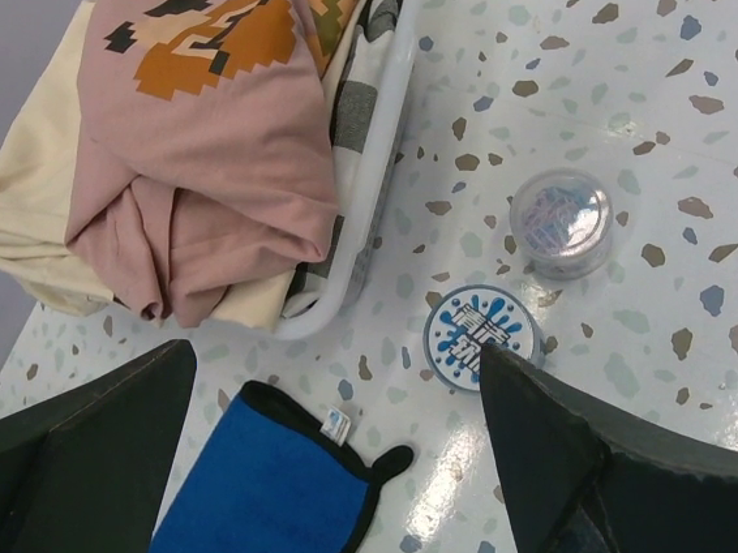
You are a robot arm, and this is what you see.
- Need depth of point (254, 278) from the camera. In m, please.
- around 0.28 m
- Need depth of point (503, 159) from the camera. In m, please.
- around 0.38 m
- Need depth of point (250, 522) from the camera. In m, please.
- around 0.39 m
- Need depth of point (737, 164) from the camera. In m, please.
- around 0.32 m
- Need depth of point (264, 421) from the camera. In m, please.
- around 0.38 m
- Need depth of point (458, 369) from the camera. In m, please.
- around 0.29 m
